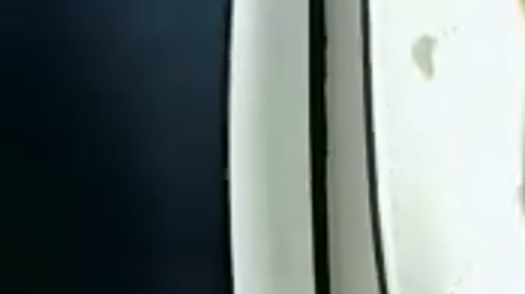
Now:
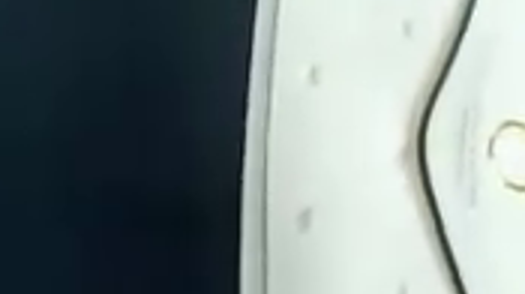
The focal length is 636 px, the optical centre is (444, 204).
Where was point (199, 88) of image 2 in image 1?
[128, 61]
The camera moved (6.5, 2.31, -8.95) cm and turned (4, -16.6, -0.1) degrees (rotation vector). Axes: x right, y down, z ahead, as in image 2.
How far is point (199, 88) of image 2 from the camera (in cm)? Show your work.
In image 1: (128, 61)
Lens distortion: too large to triangulate
Estimated depth ≈ 23.4 cm
